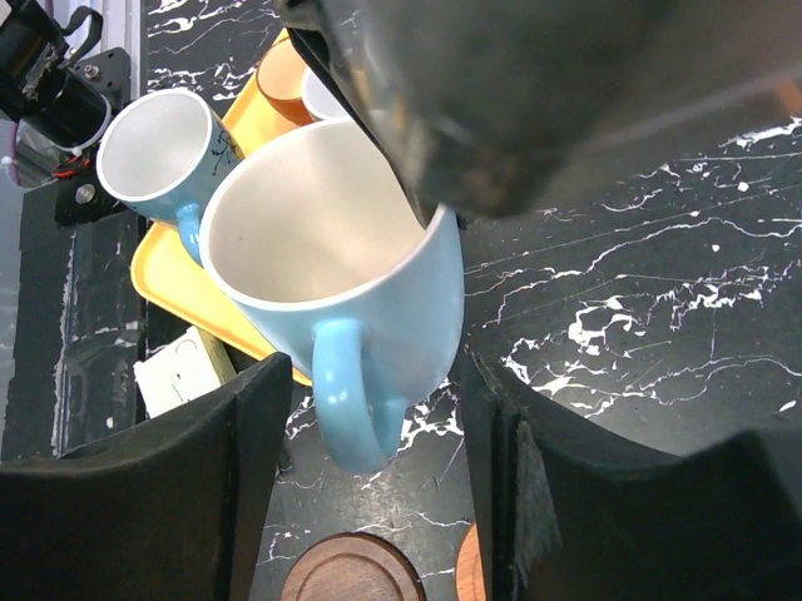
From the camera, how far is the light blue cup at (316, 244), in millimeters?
Approximately 201 millimeters.
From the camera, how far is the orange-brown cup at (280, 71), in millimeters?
Approximately 376 millimeters.
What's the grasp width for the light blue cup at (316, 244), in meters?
Approximately 0.067 meters.
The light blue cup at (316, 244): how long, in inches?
Approximately 4.4 inches.
